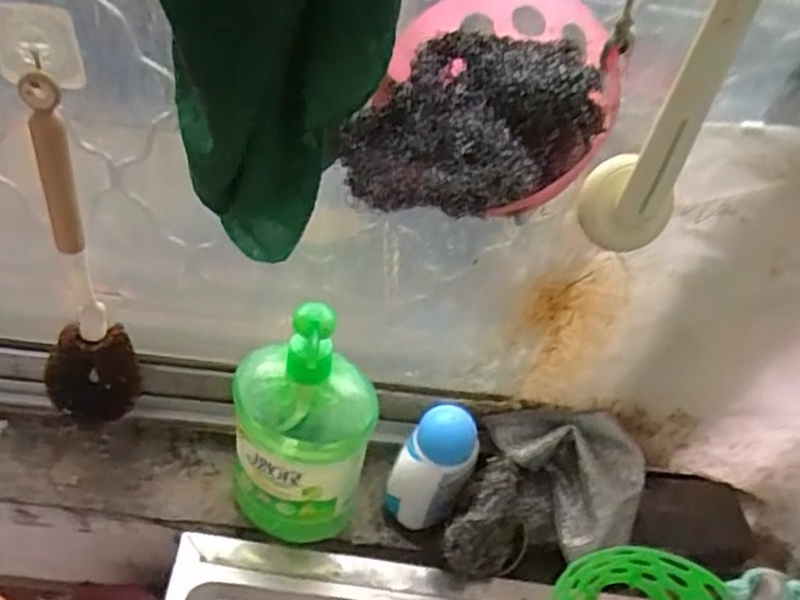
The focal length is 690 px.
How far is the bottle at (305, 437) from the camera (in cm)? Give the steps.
Opposite edges: (305, 302), (305, 543)
Physical size parallel to the image plane ≈ 20.4 cm
Size in the image = 543 - 302 = 241 px
Depth = focal length * physical size / size in the image = 690 * 20.4 / 241 = 58.4 cm
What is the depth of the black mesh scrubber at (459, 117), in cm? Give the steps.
Opposite edges: (341, 130), (604, 130)
Physical size parallel to the image plane ≈ 13.3 cm
Size in the image = 604 - 341 = 263 px
Depth = focal length * physical size / size in the image = 690 * 13.3 / 263 = 34.9 cm
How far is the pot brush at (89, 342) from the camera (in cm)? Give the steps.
Opposite edges: (59, 87), (89, 424)
Physical size parallel to the image plane ≈ 27.0 cm
Size in the image = sqrt((89 - 59)^2 + (424 - 87)^2) = 338 px
Depth = focal length * physical size / size in the image = 690 * 27.0 / 338 = 55.1 cm
